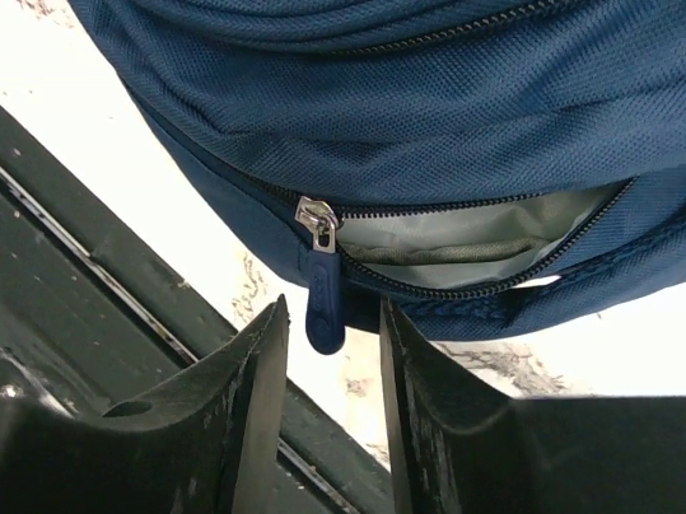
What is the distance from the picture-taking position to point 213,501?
0.066 metres

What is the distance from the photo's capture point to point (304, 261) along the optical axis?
0.477 feet

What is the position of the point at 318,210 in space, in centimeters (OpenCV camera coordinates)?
(-0.6, -1.2, 12.8)

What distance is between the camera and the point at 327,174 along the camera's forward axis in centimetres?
11.6

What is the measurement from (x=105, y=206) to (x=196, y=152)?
0.146 m

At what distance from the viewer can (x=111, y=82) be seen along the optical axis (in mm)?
253

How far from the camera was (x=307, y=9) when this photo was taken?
0.096 meters

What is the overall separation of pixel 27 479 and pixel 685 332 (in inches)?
9.70

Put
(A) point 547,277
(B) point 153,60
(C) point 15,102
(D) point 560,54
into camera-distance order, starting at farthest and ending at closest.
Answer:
(C) point 15,102 → (A) point 547,277 → (B) point 153,60 → (D) point 560,54

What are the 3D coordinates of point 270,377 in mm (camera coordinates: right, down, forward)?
(-14, 24, 100)

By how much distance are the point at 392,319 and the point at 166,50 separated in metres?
0.085

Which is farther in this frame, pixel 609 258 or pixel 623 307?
pixel 623 307

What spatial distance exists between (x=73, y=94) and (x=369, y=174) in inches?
8.42

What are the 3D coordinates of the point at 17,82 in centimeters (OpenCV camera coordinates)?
(-17.1, -9.2, 26.2)

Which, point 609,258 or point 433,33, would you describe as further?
point 609,258

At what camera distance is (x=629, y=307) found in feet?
0.706

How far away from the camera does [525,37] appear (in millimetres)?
91

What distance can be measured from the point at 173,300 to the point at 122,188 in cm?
6.3

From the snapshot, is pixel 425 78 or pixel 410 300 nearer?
pixel 425 78

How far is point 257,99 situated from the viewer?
0.112m

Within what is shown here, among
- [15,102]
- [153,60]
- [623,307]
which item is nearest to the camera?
[153,60]

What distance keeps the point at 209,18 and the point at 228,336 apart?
0.587 ft

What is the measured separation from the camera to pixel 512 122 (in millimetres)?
102
